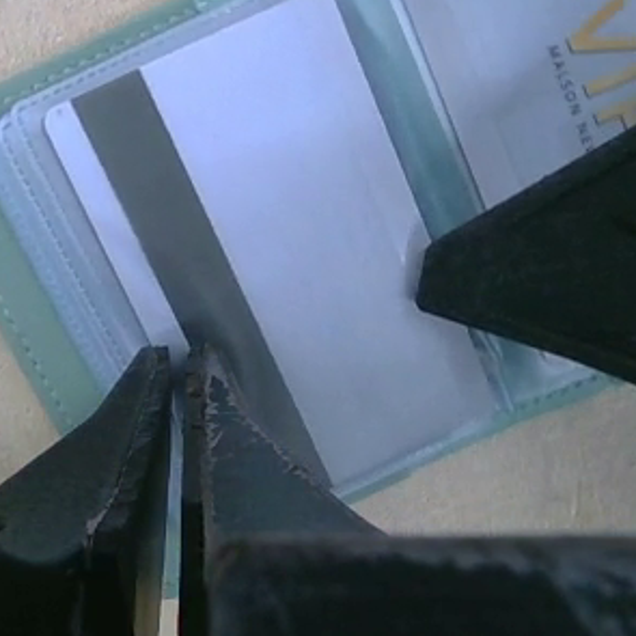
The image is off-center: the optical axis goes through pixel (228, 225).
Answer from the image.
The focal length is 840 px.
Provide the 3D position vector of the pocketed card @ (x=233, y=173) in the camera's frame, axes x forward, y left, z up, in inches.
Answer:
(6.3, 0.0, 0.4)
